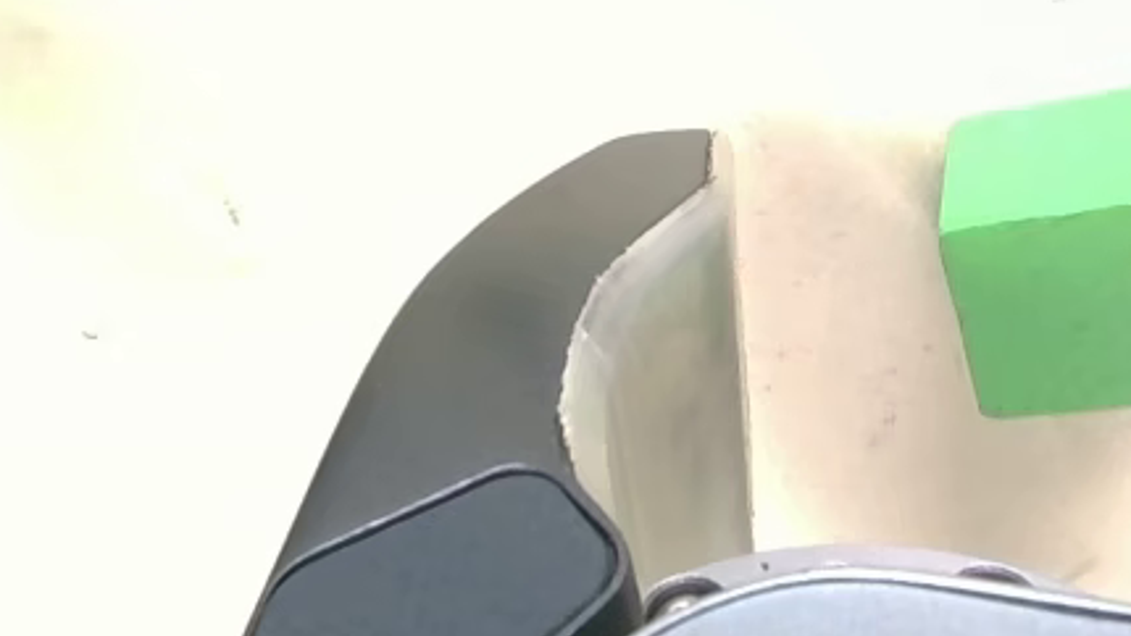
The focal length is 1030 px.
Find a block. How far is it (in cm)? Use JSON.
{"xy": [1077, 250], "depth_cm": 15.7}
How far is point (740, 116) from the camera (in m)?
0.205
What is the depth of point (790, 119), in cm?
20.3
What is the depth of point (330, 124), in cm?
22.9
